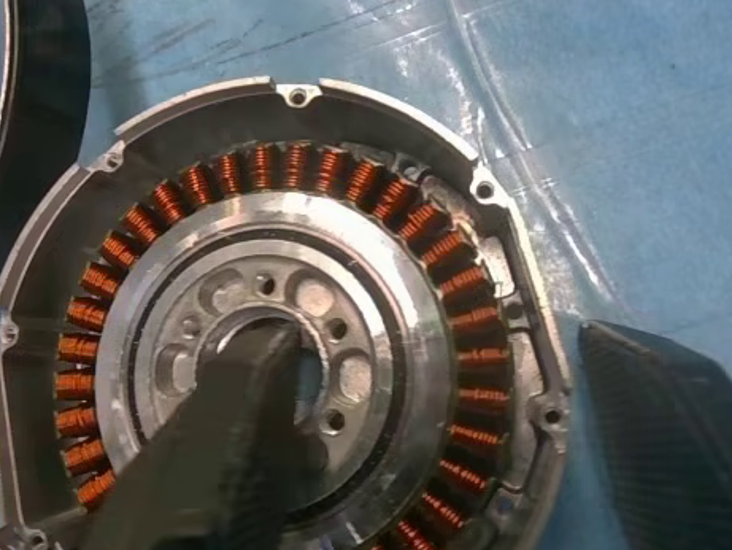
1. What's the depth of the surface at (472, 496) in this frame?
99 millimeters
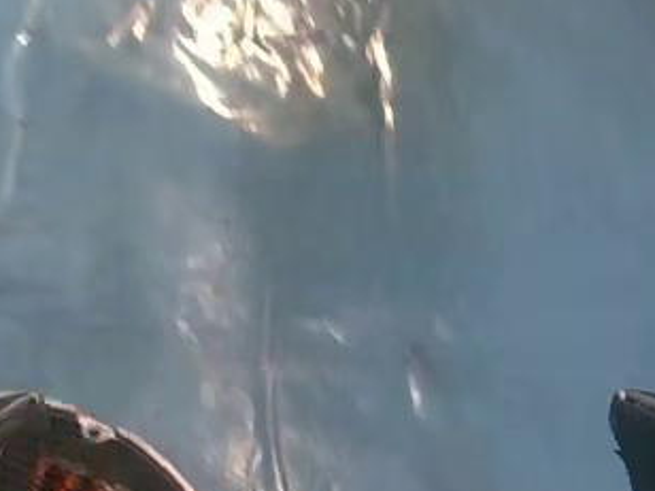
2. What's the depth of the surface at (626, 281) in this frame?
217 millimeters
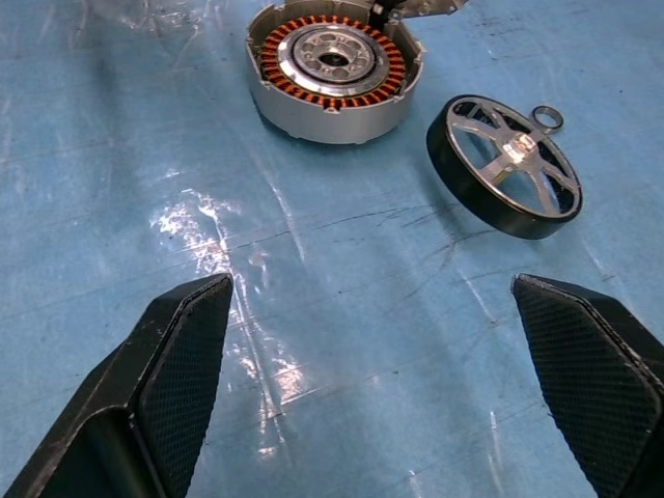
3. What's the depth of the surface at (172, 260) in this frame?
178 millimeters
